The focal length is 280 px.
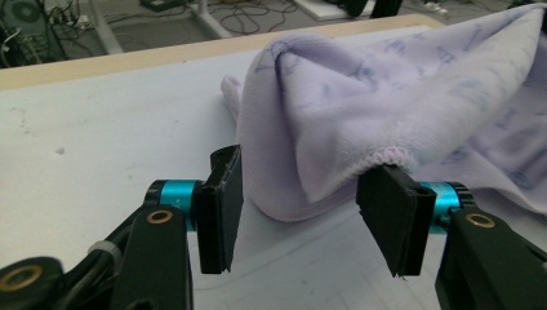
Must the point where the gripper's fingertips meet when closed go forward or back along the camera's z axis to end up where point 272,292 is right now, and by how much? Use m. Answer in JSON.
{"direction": "forward", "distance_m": 0.039}

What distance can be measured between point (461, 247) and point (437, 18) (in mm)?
2942

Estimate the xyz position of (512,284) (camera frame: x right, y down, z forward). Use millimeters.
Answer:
(42, 23, 49)

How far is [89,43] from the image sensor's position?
1.446 m

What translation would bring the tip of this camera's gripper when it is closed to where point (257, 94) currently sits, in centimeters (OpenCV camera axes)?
(-1.8, -3.7, 2.7)

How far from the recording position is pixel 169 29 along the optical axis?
1.671m

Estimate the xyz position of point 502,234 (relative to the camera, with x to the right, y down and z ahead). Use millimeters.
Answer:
(51, 18, 62)

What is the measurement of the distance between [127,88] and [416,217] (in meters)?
0.266

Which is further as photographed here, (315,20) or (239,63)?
(315,20)

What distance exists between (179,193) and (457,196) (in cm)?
7.7

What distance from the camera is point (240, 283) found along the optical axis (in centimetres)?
15.4

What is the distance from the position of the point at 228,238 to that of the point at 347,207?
132 millimetres

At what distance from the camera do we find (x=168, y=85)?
0.875ft

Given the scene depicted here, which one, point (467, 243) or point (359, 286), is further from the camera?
point (359, 286)

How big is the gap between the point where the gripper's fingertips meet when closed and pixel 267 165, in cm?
4.0

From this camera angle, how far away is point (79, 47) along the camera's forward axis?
1.411 meters

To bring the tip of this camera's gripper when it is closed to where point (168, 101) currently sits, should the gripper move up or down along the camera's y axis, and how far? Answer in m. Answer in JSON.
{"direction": "up", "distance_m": 0.056}

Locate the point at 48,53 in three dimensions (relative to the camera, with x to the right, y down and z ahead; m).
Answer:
(-0.993, -0.446, 1.223)

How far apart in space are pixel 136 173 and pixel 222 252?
0.475 feet

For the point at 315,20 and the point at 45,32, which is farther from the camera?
the point at 315,20

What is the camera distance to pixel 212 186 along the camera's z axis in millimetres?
76

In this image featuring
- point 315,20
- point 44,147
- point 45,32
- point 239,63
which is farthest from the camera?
point 315,20

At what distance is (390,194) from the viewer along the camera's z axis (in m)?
0.080

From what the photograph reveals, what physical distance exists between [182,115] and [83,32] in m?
1.710

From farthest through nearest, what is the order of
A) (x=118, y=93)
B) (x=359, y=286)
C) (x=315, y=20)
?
1. (x=315, y=20)
2. (x=118, y=93)
3. (x=359, y=286)

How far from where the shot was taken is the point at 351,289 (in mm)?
158

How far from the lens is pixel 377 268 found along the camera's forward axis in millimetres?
168
